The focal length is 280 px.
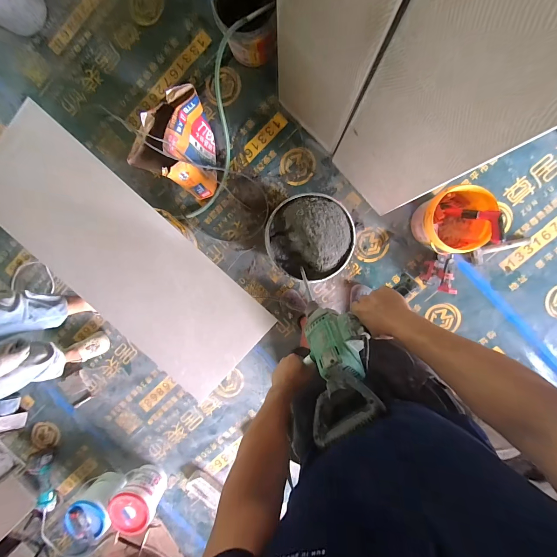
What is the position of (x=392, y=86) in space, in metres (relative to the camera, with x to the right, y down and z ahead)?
(0.270, -0.457, 0.665)

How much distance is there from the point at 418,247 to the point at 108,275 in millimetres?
1261

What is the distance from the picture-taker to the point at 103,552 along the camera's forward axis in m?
1.472

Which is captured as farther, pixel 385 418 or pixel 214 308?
pixel 214 308

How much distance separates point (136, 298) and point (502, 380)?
1035 mm

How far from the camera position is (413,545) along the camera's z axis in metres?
0.211

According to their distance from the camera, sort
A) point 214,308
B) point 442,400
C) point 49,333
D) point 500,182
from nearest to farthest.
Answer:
point 442,400
point 214,308
point 500,182
point 49,333

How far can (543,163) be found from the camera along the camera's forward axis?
1.168 meters

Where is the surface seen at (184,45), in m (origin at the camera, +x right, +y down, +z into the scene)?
(-0.416, -1.030, 1.239)

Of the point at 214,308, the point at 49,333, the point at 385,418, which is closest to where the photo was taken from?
the point at 385,418

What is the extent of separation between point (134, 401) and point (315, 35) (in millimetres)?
1699

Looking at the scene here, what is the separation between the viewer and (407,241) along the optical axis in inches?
49.72

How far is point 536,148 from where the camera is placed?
1.133 metres

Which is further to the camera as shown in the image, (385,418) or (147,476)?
(147,476)

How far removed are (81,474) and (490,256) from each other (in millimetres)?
2327

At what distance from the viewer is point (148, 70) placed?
1.278 m

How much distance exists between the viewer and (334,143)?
1140 mm

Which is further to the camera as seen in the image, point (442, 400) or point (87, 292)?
point (87, 292)

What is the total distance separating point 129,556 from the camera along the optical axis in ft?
4.856

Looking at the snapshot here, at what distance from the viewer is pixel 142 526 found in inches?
50.19

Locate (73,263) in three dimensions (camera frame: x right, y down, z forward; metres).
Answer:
(-0.703, -0.052, 0.962)

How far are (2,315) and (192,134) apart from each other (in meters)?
0.934

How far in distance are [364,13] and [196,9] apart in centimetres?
99.3
